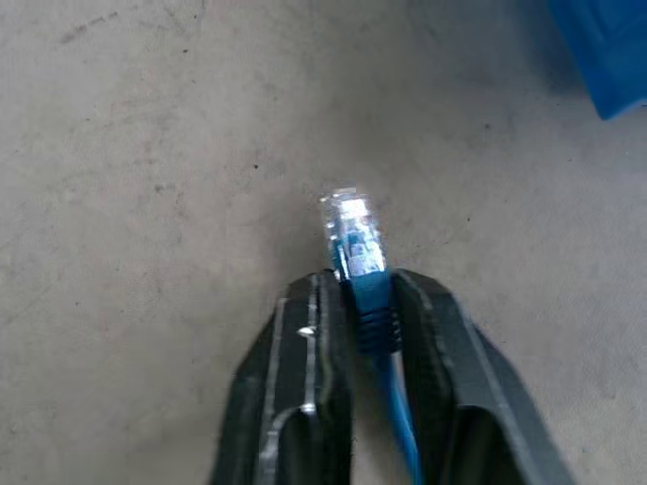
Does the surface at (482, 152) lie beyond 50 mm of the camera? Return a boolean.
true
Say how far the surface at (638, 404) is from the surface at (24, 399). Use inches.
approx. 6.4 in
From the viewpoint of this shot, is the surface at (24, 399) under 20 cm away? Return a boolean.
true
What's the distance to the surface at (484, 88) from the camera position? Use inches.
approx. 4.8 in
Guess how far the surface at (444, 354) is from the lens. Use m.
approx. 0.065 m
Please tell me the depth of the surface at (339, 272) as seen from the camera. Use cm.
approx. 9.7 cm
